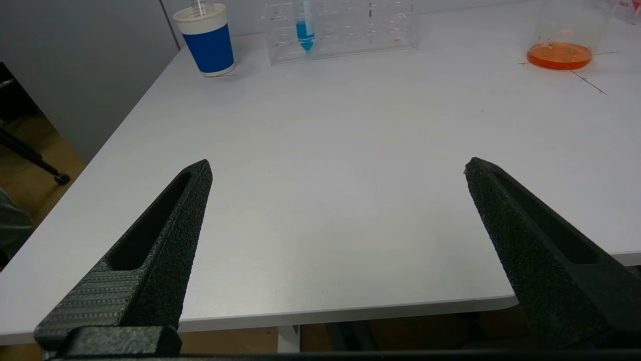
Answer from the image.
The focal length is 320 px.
Input: Can you tell how far the point at [73, 263] is from the camera?
[A] 547 mm
[B] 270 mm
[C] 134 mm
[D] 1105 mm
Output: [B] 270 mm
Input: Guess how far the point at [558, 143] is from the lens.
[A] 159 mm
[B] 305 mm
Output: [B] 305 mm
Input: Is the distance from the camera to the point at [485, 133] smaller than the distance from the camera to the point at [296, 75]?
[A] No
[B] Yes
Output: [B] Yes
